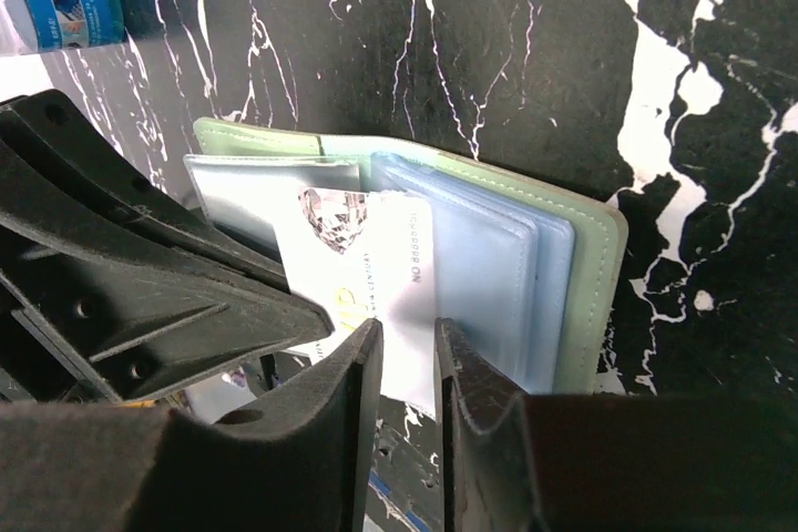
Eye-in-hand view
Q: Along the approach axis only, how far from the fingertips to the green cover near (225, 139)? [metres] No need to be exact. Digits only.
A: 0.06
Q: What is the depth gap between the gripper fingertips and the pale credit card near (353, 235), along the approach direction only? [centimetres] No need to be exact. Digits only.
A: 2
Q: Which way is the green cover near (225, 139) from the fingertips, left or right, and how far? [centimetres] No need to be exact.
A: left 6
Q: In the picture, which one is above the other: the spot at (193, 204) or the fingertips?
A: the spot at (193, 204)
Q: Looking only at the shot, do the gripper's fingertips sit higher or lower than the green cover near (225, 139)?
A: lower
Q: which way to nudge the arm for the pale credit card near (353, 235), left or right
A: left
